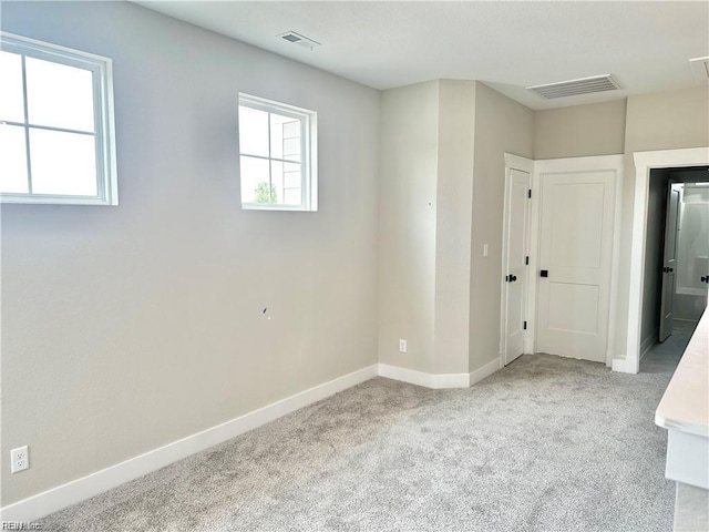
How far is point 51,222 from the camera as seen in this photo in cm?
235

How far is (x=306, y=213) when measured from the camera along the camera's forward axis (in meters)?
3.71

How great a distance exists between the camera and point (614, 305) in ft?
15.5

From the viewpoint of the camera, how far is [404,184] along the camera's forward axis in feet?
14.0

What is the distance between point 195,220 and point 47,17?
1.23 metres

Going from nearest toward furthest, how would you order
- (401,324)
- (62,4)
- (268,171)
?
(62,4)
(268,171)
(401,324)

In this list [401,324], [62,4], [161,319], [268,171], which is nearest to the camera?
[62,4]

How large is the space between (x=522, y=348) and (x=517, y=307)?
493mm

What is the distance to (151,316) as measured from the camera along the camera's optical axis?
110 inches

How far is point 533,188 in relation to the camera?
5.15 meters

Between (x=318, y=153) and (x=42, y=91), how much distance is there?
189cm

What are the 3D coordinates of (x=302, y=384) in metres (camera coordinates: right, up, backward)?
(-0.41, -0.93, -3.79)

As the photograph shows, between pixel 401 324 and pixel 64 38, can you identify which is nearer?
pixel 64 38

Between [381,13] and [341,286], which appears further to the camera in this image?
[341,286]

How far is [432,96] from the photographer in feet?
13.3

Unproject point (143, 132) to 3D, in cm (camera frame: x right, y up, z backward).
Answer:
(-118, 74, -269)

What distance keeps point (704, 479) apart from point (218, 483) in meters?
2.27

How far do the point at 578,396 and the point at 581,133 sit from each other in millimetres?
2593

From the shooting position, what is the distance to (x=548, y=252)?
5.19 m

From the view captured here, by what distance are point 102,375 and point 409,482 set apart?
177 cm

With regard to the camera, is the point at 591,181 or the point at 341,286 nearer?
the point at 341,286

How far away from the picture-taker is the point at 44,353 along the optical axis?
2359mm

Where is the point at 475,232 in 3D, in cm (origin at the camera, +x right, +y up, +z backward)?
(106, 29, -421)
